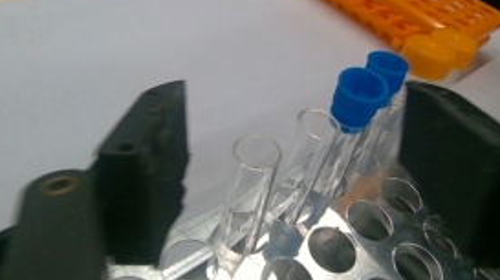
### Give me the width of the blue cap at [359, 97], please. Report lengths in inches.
0.8in

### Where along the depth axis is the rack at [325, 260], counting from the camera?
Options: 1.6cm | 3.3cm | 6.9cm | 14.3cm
14.3cm

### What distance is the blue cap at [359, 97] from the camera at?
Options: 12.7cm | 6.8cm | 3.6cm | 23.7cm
12.7cm

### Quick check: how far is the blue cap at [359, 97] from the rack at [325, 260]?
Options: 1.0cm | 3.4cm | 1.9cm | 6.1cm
6.1cm

